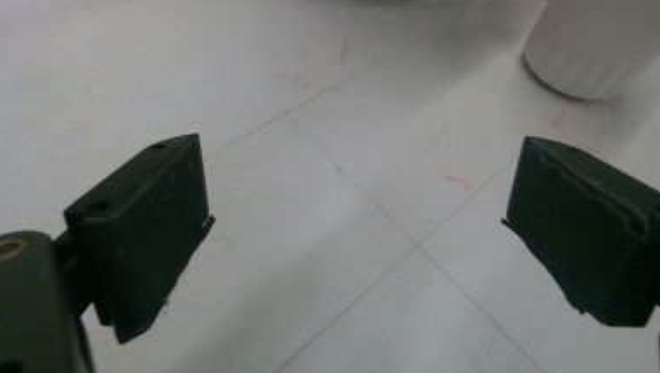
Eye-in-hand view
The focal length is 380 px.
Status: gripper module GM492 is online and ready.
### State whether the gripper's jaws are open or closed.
Open, with nothing between them.

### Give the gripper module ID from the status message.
GM492

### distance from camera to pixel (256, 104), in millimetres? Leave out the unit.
193

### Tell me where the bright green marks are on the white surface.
The marks on the white surface are red or orange, not green, and they are in the upper part of the view.

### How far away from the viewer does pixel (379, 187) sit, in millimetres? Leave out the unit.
174

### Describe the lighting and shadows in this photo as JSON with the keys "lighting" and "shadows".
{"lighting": "dim and diffuse", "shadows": "soft"}

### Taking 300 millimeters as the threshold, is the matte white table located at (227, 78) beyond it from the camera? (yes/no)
No.

